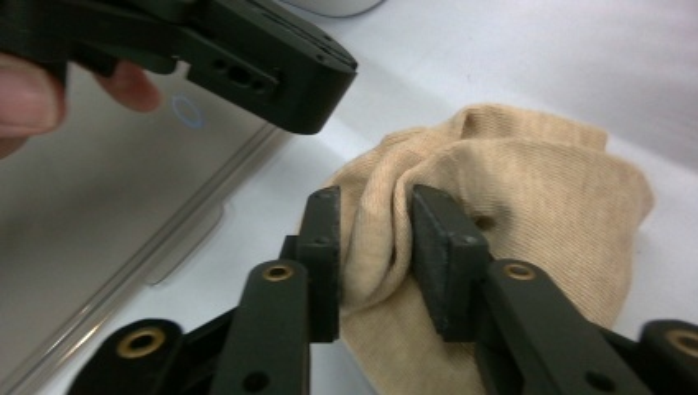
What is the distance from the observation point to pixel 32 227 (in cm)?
17.6

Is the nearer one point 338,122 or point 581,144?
point 581,144

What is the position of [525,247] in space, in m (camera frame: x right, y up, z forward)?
(0.039, -0.011, 0.078)

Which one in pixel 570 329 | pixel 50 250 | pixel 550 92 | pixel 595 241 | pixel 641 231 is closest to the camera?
pixel 570 329

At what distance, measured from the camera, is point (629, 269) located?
8.1 centimetres

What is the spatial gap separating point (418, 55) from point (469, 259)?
122 millimetres

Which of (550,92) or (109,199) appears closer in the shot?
(550,92)

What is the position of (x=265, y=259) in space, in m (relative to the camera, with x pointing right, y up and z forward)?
(-0.032, -0.024, 0.137)

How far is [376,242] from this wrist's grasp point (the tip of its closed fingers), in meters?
0.027

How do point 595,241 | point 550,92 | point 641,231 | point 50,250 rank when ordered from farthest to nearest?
point 50,250, point 550,92, point 641,231, point 595,241

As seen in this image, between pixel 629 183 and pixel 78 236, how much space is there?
0.683 ft

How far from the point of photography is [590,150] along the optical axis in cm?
8.1

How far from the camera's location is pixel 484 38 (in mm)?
159

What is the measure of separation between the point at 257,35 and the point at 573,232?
0.086 metres

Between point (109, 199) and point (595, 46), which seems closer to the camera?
point (595, 46)

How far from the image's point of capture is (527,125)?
90 mm

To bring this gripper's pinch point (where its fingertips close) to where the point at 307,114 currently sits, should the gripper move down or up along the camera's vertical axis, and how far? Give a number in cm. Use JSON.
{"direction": "up", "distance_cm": 2.9}

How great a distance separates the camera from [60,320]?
0.146 m

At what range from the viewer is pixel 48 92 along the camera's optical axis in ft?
0.267

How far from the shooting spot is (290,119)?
0.100 m

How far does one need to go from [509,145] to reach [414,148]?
0.92 inches

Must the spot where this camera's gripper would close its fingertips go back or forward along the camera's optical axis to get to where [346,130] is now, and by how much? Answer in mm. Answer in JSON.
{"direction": "forward", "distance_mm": 43}

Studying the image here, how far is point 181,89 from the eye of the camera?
0.194 metres

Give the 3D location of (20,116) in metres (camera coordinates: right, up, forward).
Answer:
(-0.074, 0.018, 0.081)

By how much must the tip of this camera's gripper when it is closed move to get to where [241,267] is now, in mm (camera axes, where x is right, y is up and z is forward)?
(-50, -21, 26)

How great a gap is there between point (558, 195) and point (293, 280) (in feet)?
0.200
